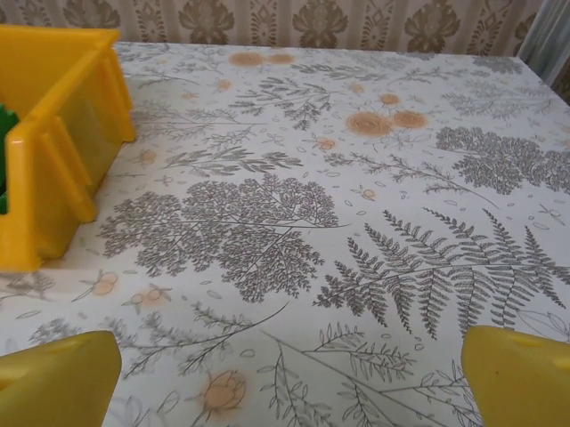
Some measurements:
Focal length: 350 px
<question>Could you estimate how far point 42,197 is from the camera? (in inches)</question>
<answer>It's 7.1 inches away.</answer>
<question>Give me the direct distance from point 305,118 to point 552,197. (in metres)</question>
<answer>0.207 metres</answer>
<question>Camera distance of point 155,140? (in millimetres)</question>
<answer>About 293 millimetres.</answer>
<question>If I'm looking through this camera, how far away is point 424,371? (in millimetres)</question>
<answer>About 169 millimetres from the camera.</answer>
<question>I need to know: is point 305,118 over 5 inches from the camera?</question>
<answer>yep</answer>
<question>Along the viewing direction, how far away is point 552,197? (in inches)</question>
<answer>10.1 inches from the camera.</answer>
